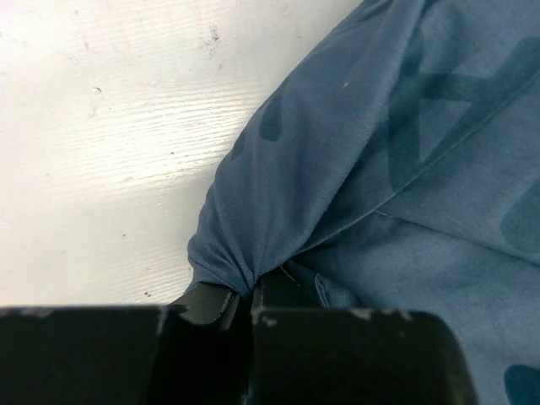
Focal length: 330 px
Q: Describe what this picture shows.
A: A dark gripper holds a bunched-up piece of blue fabric with darker blue shapes on it, over a pale, speckled wood-grain surface.
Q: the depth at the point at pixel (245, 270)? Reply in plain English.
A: The range from the camera to the point at pixel (245, 270) is 10.0 cm.
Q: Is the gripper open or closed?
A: Closed, pinching the fabric
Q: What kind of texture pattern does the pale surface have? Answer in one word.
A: Woodgrain
